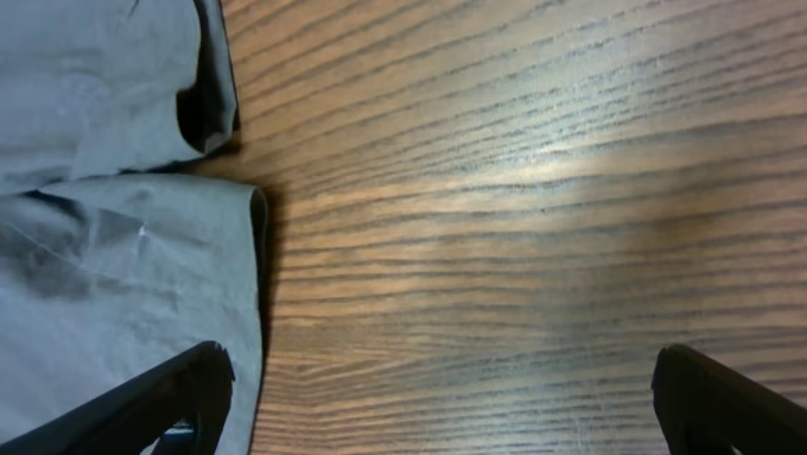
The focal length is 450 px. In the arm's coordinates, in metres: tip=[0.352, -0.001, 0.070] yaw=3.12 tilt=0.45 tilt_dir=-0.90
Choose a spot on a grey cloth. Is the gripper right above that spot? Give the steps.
Grey cloth: pixel (131, 271)
Spot straight below the gripper: (505, 276)
Offset right in the picture ≈ -0.193 m
Offset up in the picture ≈ -0.014 m
Picture right, in the arm's axes = (cos(yaw), sin(yaw)) = (cos(3.12), sin(3.12)) = (-1.000, 0.022)
Picture up, in the arm's axes = (-sin(yaw), cos(yaw)) = (-0.022, -1.000)
Move = offset right * picture right + offset up * picture up = -0.193 * (-1.000, 0.022) + (-0.014) * (-0.022, -1.000) = (0.193, 0.010) m
New position = tip + move = (0.352, -0.001) + (0.193, 0.010) = (0.545, 0.009) m
Distance to move = sqrt(0.193^2 + 0.010^2) = 0.193 m
Lined up (within 0.02 m)? 0.193 >= 0.02, so no
